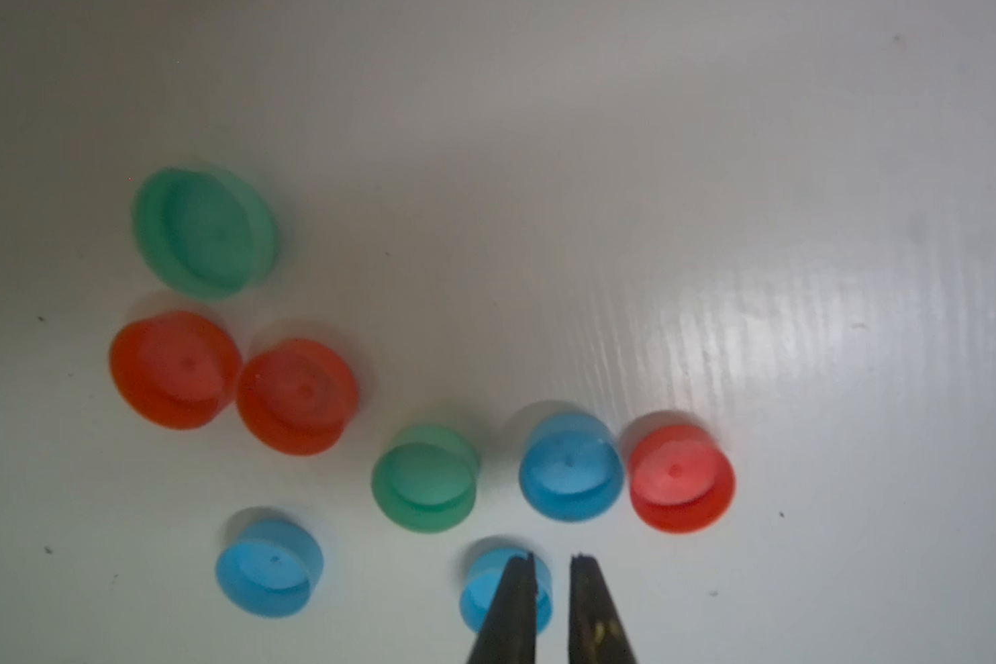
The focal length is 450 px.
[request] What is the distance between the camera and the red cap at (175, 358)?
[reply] It's 10.8 cm away.
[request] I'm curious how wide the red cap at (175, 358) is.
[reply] It's about 2.8 cm across.
